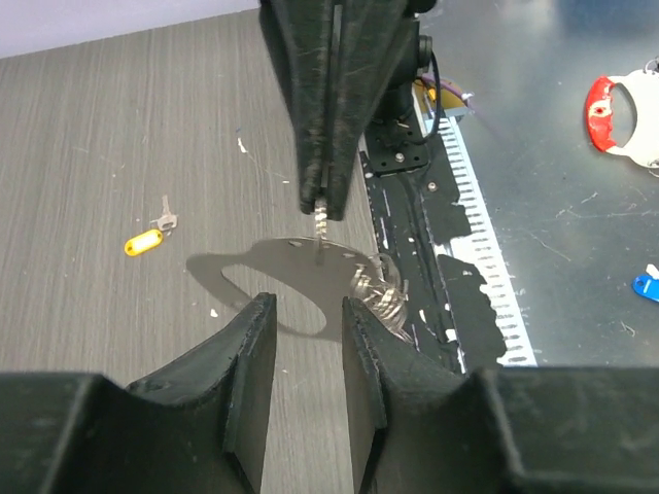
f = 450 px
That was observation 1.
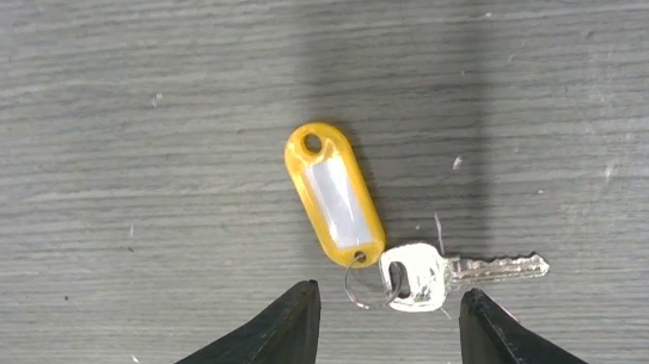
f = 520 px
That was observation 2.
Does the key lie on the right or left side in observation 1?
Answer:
left
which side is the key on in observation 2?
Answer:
right
